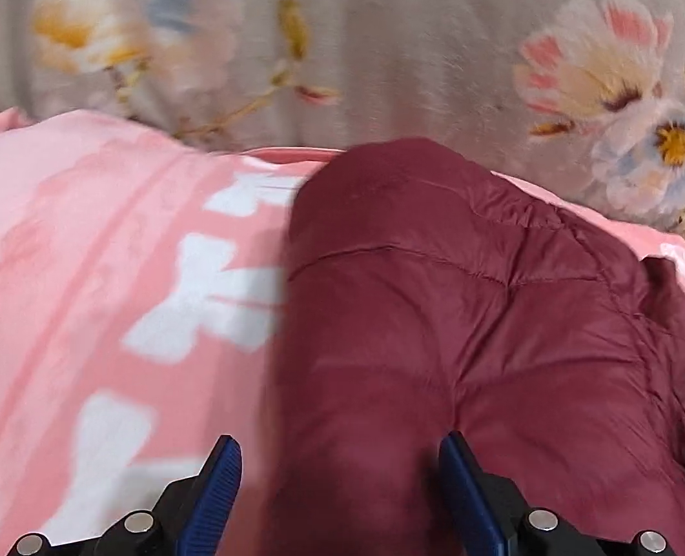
[INFO] 3D distance between pixel (381, 453) and the pink blanket at (16, 330): 231mm
[INFO] viewer distance to the folded maroon puffer jacket at (468, 362): 162mm
[INFO] sensor-to-pixel (115, 426) distance: 171mm
[INFO] true distance the grey floral sheet at (403, 27) to the folded maroon puffer jacket at (468, 362): 321mm
[INFO] depth at the pink blanket at (16, 330): 190mm
[INFO] camera-to-grey floral sheet at (403, 27) distance: 325mm
[INFO] direct distance pixel (48, 343)–pixel (458, 389): 232mm
